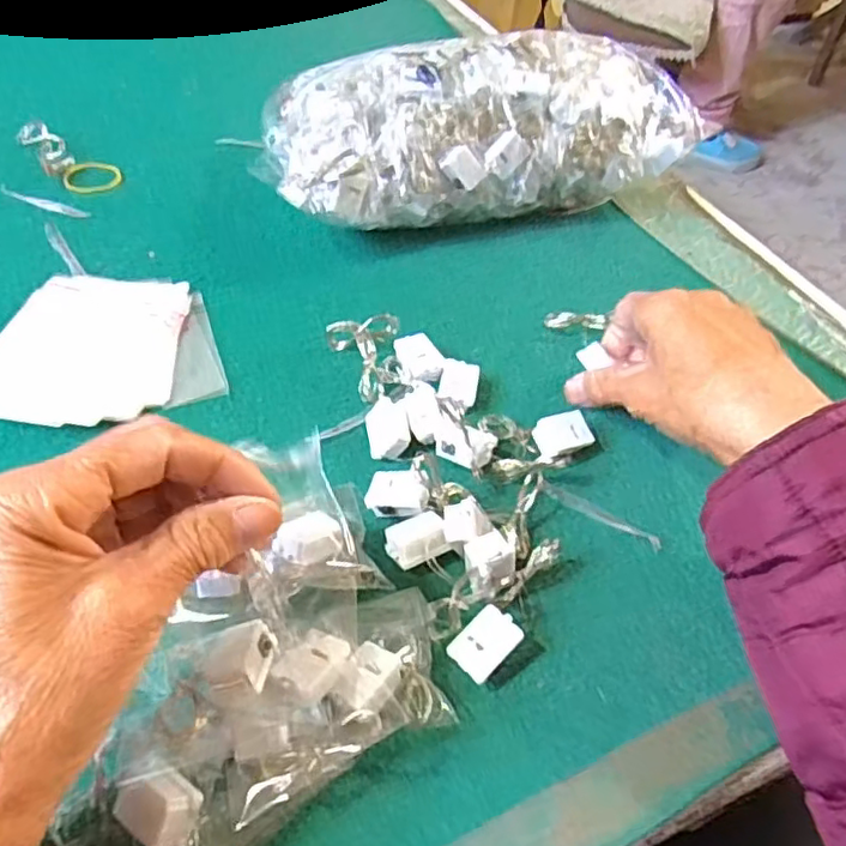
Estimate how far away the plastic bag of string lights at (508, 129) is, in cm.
49.2
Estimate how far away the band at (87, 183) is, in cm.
50.7
